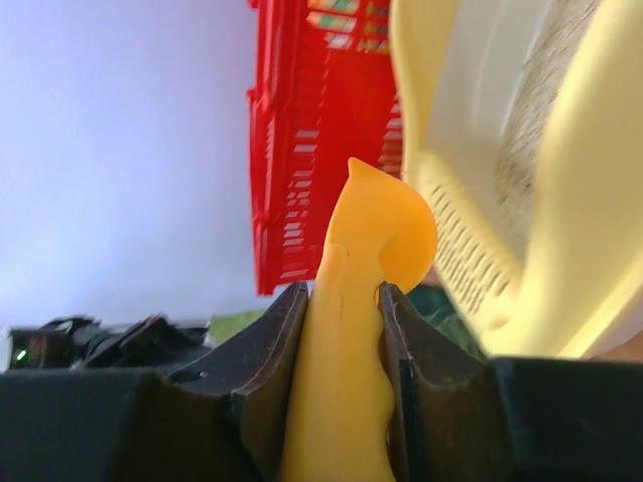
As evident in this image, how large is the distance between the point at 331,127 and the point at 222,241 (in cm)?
57.5

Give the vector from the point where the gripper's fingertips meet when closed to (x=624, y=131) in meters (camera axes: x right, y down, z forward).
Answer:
(0.118, -0.061, 0.013)

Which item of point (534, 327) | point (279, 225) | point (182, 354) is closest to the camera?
point (534, 327)

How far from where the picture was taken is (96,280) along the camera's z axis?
96.9cm

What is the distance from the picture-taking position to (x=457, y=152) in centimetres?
43.3

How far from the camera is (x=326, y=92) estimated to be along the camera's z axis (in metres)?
0.416

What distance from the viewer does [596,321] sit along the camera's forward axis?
0.225m

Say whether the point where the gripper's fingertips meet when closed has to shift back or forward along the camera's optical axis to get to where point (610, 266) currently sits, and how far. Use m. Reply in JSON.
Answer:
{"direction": "forward", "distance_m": 0.053}

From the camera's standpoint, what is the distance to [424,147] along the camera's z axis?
42.1cm

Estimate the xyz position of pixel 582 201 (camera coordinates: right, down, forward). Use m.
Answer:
(0.115, -0.018, 0.184)

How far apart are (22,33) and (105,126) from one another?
0.171 m

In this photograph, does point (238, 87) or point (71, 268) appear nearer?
point (238, 87)

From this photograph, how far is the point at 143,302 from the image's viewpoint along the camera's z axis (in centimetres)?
102.6

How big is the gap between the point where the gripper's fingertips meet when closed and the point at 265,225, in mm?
366

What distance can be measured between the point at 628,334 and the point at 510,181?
205mm

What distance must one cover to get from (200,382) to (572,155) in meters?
0.170

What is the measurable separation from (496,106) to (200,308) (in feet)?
2.793

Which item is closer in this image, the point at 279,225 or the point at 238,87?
the point at 279,225

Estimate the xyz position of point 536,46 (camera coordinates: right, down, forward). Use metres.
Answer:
(0.196, -0.177, 0.380)

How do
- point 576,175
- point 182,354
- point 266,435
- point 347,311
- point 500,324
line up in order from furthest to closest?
point 182,354
point 500,324
point 576,175
point 347,311
point 266,435

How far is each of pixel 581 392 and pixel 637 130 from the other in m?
0.175

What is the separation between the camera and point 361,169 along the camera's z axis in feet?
0.650

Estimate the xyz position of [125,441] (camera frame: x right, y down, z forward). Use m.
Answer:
(-0.015, 0.016, 0.034)

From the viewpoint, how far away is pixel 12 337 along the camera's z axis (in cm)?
43.7

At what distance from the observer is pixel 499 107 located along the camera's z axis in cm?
42.5

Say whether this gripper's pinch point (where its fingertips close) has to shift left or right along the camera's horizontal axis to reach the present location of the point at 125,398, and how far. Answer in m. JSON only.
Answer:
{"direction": "left", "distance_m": 0.017}

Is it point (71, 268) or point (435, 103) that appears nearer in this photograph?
point (435, 103)
